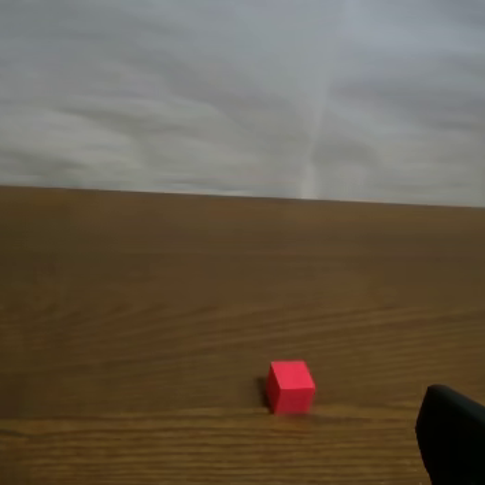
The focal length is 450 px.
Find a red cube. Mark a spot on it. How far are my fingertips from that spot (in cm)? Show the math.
Where the fingertips would meet: pixel (199, 412), depth ≈ 9.6 cm
Red cube: pixel (288, 382), depth ≈ 31.4 cm
Ahead = object depth - fingertip depth = 31.4 - 9.6 = 21.8 cm
Right of the fingertips ≈ 6.3 cm
Down from the fingertips ≈ 6.0 cm
Distance = √(ahead² + right² + down²) = √(21.8² + 6.3² + 6.0²) = 23.5 cm
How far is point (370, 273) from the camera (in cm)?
51.0
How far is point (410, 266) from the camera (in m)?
0.533
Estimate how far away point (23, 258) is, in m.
0.464
